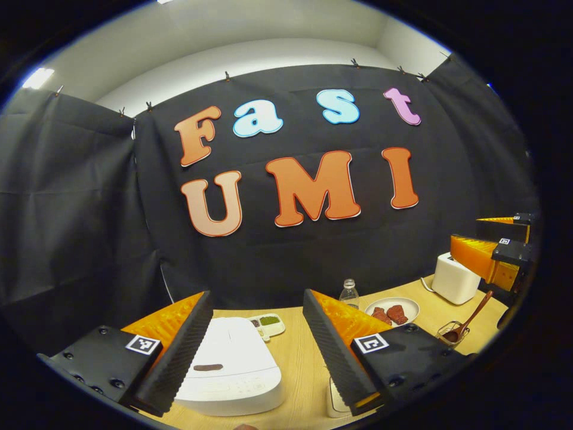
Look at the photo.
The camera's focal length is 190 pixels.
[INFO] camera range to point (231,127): 0.831 meters
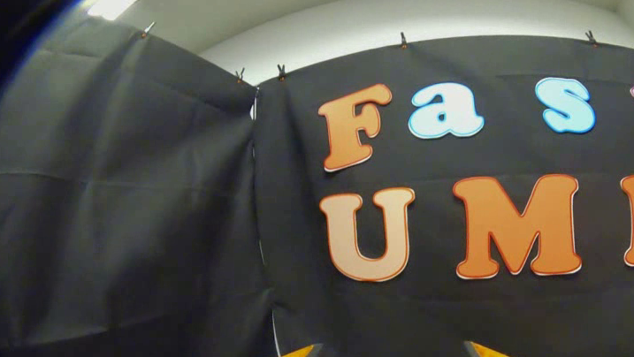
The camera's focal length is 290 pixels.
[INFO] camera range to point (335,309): 0.887 meters
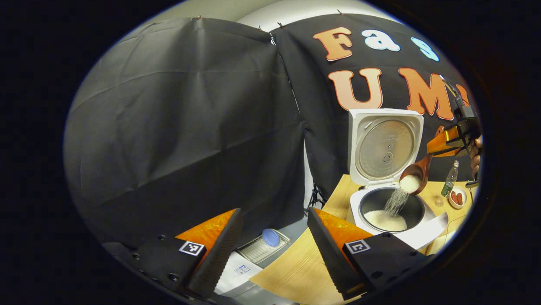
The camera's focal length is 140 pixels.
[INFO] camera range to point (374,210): 0.342 meters
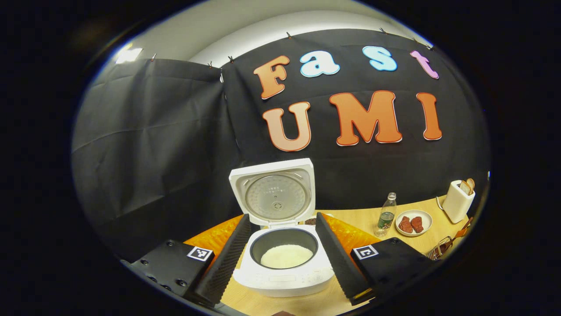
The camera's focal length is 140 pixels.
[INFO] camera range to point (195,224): 0.638 meters
